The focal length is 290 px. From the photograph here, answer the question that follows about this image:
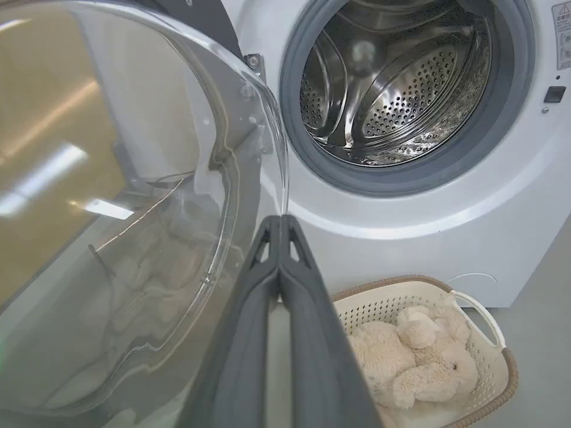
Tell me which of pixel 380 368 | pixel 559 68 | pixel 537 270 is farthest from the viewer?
pixel 537 270

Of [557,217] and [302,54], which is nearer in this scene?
[302,54]

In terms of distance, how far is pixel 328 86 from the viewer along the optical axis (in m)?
0.736

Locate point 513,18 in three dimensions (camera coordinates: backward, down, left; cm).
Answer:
(-32.3, -23.2, -26.9)

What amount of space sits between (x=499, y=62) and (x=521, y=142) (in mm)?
123

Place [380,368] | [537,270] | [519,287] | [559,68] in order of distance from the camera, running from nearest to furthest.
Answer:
[559,68]
[380,368]
[519,287]
[537,270]

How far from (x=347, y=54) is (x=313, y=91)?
0.383 feet

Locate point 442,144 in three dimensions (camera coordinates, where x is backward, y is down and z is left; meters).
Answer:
(-0.479, -0.115, -0.261)

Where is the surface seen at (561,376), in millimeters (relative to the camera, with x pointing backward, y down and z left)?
(-527, 309, -522)

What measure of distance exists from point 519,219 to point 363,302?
0.988 ft

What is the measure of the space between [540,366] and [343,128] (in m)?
0.679

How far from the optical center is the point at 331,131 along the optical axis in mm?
812

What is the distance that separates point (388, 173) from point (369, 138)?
1.037ft

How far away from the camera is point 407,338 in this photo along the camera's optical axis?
0.481 meters

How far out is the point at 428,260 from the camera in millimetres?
548

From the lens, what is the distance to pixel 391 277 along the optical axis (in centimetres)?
58.4

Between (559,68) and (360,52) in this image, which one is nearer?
(559,68)

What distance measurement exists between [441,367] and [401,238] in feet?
0.688

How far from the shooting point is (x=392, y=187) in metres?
0.486

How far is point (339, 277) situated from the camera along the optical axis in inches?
23.60

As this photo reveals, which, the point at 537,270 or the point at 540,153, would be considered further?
the point at 537,270

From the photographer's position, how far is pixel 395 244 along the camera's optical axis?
532 mm

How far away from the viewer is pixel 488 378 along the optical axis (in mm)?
444
